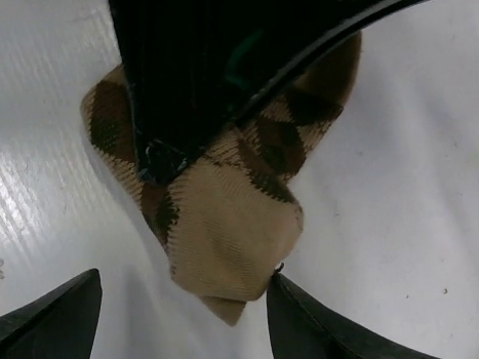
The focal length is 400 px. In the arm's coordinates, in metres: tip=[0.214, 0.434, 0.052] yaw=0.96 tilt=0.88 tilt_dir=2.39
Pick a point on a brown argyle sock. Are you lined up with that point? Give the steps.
Brown argyle sock: at (227, 218)
Where the gripper would land if lowered straight down: (181, 282)
Gap right in the picture: about 0.013 m
Gap up in the picture: about 0.022 m
Picture right, in the arm's axes = (cos(yaw), sin(yaw)) = (cos(0.96), sin(0.96)) = (0.574, 0.819)
Picture up, in the arm's axes = (-sin(yaw), cos(yaw)) = (-0.819, 0.574)
Move = gap right * picture right + gap up * picture up = 0.013 * (0.574, 0.819) + 0.022 * (-0.819, 0.574) = (-0.011, 0.023) m
Target = tip + move = (0.214, 0.434) + (-0.011, 0.023) = (0.203, 0.457) m
Distance to move = sqrt((-0.011)^2 + 0.023^2) = 0.025 m
Lined up (within 0.02 m)? 0.025 >= 0.02, so no
